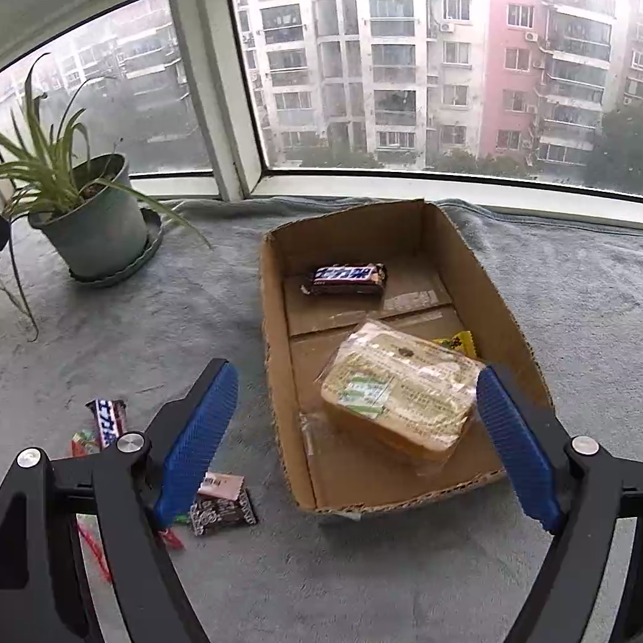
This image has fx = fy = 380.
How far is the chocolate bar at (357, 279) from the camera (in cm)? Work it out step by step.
True size ≈ 7.2 cm
Edges: (307, 279), (386, 279)
Size in pixels = 386 − 307 = 79 px
Depth = focal length × true size / size in pixels = 380 × 7.2 / 79 = 34.6 cm
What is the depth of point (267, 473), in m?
0.246
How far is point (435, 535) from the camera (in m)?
0.205
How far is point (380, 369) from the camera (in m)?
0.259
